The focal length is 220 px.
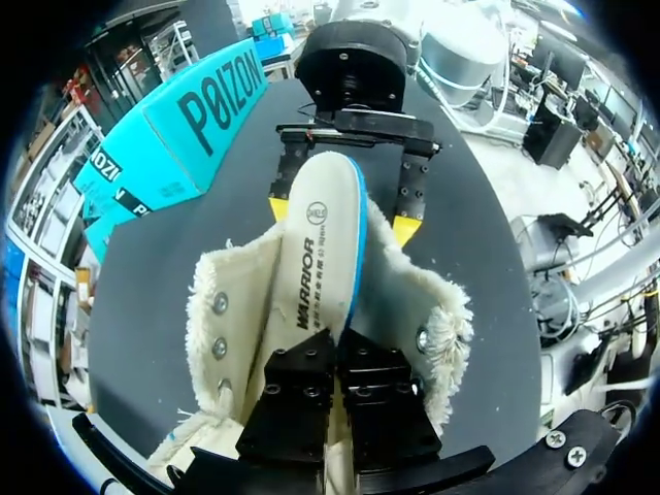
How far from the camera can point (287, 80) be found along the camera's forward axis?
412 millimetres

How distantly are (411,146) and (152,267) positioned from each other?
0.325 meters

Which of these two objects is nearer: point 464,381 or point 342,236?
point 342,236

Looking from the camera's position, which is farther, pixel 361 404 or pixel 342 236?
pixel 342 236

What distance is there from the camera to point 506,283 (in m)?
0.165

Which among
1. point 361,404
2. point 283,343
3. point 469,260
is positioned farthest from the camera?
point 469,260

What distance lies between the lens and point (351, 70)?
4.20 inches

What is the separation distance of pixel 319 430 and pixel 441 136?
34.9cm

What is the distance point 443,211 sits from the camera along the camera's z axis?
0.204 meters

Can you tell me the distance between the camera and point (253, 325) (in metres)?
0.102

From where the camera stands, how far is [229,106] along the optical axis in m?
0.275

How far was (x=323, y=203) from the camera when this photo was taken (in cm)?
10.5

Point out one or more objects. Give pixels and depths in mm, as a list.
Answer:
- insole [322, 242]: 106 mm

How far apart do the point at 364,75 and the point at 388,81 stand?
1.7 centimetres

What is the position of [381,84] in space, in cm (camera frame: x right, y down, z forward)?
(3.1, -11.9, 11.6)

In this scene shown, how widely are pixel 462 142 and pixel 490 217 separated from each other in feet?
0.452

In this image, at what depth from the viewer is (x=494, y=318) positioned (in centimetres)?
15.3

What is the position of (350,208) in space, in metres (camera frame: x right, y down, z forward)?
(0.006, -0.020, 0.098)
